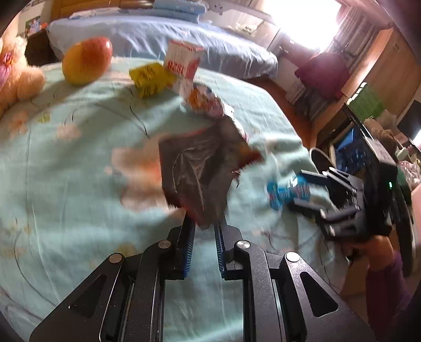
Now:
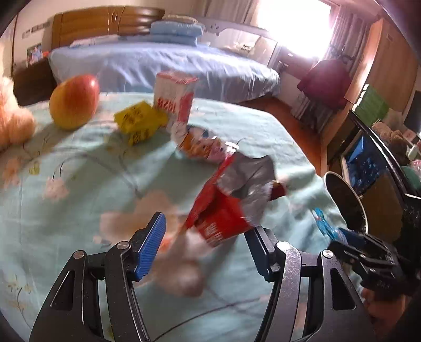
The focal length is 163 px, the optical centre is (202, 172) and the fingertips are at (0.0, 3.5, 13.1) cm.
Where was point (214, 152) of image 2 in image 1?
[214, 107]
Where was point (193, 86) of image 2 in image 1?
[199, 54]
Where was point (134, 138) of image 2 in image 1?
[144, 91]
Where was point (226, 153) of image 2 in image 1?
[224, 110]
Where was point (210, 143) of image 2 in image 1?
[212, 99]
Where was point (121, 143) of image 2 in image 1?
[131, 96]
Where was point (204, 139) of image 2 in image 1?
[208, 95]
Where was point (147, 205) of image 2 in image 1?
[156, 144]
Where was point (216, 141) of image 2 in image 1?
[217, 99]
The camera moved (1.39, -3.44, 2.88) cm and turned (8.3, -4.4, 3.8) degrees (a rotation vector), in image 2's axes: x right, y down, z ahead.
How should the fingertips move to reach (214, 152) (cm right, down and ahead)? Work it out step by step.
Same point in image 1: (214, 107)
Lens distortion: too large to triangulate
Estimated depth ≈ 18.2 cm
Right of the camera = (x − centre x) × depth / focal length = (214 − 202) × 18.2 / 163 = 1.3 cm
Down from the camera = (y − centre y) × depth / focal length = (152 − 172) × 18.2 / 163 = -2.2 cm
From the fingertips = (right, down, depth) − fingertips = (1.3, -2.2, 18.2) − (0.0, 3.5, 13.1) = (1.3, -5.7, 5.1) cm
Between the fingers? no
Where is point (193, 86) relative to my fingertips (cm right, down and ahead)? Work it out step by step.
Same point in image 1: (199, 54)
Lens distortion: too large to triangulate
Estimated depth ≈ 18.6 cm
Right of the camera ≈ -1.2 cm
Down from the camera ≈ -11.0 cm
From the fingertips = (right, down, depth) − fingertips = (-1.2, -11.0, 18.6) − (0.0, 3.5, 13.1) = (-1.2, -14.5, 5.5) cm
Between the fingers? no
